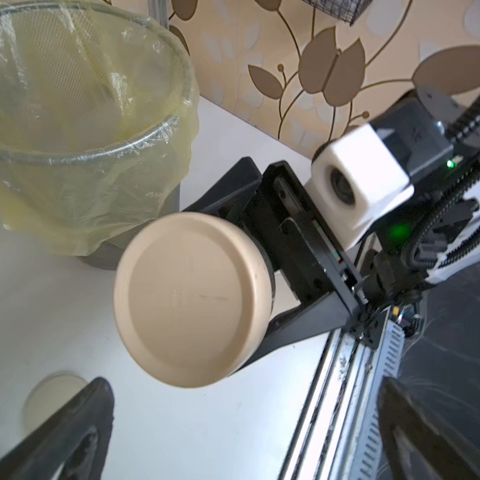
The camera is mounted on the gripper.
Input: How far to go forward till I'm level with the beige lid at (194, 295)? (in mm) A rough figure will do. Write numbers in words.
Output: forty-one millimetres
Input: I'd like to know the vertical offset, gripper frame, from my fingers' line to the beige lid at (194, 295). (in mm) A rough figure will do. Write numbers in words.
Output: up by eight millimetres
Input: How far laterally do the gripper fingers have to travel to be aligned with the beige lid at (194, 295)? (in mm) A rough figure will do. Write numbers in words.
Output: left by twenty-five millimetres
